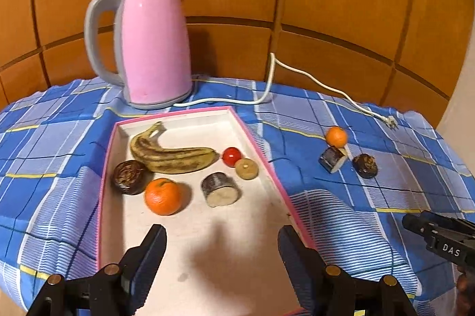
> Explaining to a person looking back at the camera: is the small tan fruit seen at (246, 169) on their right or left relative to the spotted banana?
left
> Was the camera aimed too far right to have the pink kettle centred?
yes
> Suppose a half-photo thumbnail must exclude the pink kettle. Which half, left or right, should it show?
right
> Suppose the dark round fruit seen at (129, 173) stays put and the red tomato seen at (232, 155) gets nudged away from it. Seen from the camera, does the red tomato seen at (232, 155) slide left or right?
right
